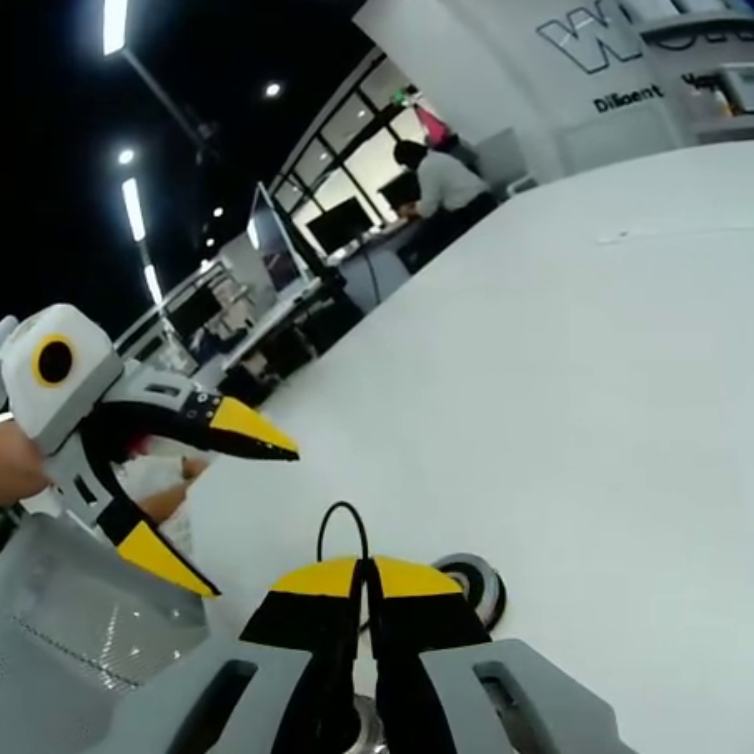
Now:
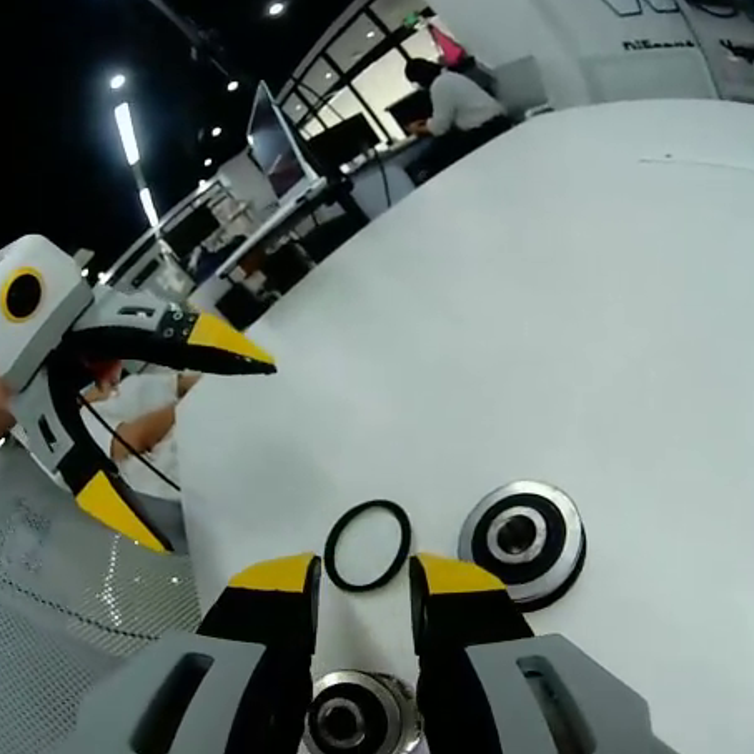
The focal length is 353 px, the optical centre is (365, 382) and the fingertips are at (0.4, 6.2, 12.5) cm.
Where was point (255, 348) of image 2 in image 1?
[277, 435]
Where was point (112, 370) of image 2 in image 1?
[141, 442]
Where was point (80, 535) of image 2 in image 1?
[103, 591]
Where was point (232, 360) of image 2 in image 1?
[253, 445]
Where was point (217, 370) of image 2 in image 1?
[239, 453]
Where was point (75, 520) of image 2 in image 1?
[98, 577]
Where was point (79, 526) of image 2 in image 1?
[102, 583]
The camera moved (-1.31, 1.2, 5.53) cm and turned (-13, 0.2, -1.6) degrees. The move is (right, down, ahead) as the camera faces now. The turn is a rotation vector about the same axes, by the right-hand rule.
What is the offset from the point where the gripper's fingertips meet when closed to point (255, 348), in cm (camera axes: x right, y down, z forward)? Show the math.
Match in image 1: (277, 435)
Lens distortion: too large to triangulate
Depth: about 17.0 cm
Right of the camera: about -5.5 cm
Down from the camera: about -1.7 cm
From the fingertips = (right, down, depth) - fingertips = (-5.5, -1.7, 17.0) - (0.4, 6.2, 12.5) = (-5.9, -7.9, 4.5) cm
Would closing now pinch that exact spot? no
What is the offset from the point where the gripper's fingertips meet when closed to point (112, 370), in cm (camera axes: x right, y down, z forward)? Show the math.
Match in image 1: (141, 442)
Lens distortion: too large to triangulate
Depth: about 19.6 cm
Right of the camera: about -17.3 cm
Down from the camera: about -0.8 cm
From the fingertips = (right, down, depth) - fingertips = (-17.3, -0.8, 19.6) - (0.4, 6.2, 12.5) = (-17.7, -7.0, 7.1) cm
Would closing now pinch that exact spot? no
